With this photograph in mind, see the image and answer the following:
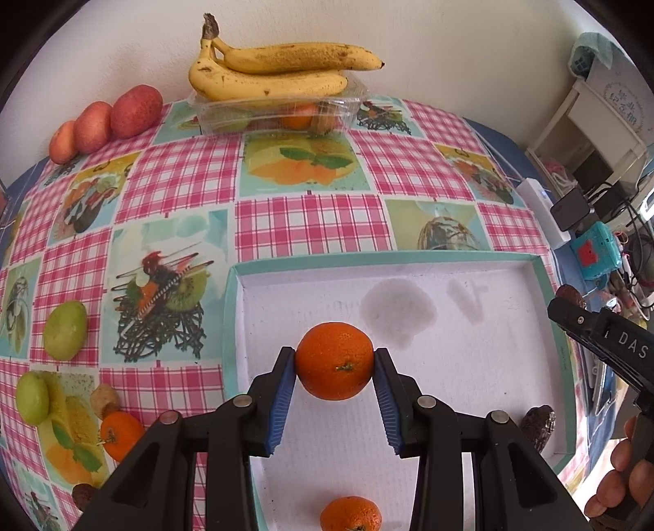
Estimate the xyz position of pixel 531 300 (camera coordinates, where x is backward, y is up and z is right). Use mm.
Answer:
(-209, -13, 217)

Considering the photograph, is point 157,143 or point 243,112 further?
point 157,143

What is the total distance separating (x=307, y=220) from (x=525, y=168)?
1.552ft

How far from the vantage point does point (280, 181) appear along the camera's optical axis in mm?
199

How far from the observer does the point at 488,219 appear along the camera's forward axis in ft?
0.76

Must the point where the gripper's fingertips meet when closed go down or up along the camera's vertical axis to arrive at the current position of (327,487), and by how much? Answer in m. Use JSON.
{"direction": "down", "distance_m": 0.091}

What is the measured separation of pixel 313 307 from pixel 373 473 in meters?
0.12

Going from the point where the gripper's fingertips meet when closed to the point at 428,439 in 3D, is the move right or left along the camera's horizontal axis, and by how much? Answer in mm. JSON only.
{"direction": "right", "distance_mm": 27}

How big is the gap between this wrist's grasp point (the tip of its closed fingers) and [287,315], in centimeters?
4.5

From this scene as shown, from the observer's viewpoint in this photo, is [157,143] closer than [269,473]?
No

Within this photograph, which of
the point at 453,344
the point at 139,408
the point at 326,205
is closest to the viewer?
the point at 139,408

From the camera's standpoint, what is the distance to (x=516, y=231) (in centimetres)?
23.8

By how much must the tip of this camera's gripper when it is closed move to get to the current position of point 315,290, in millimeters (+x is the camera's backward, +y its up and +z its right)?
(-40, 33, -11)

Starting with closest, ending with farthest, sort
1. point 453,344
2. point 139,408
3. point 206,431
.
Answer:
1. point 206,431
2. point 139,408
3. point 453,344

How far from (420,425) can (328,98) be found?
253mm

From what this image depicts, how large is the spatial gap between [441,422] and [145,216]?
24.2 centimetres

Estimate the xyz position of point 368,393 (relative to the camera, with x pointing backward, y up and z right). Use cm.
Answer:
(-15.1, -6.8, 2.4)

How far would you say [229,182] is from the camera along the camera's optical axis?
19.0 cm

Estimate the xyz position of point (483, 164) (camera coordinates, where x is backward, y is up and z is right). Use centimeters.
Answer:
(-29.5, 18.6, 23.0)

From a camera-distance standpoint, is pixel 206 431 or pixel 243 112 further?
pixel 243 112

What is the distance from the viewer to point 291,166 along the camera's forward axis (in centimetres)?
20.9

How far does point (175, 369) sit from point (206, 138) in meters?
0.24

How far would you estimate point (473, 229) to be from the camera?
222 millimetres

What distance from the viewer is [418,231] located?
0.677ft

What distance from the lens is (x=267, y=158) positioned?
20.9 centimetres

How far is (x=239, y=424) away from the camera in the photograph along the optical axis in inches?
2.47

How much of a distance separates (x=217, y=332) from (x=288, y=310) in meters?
0.05
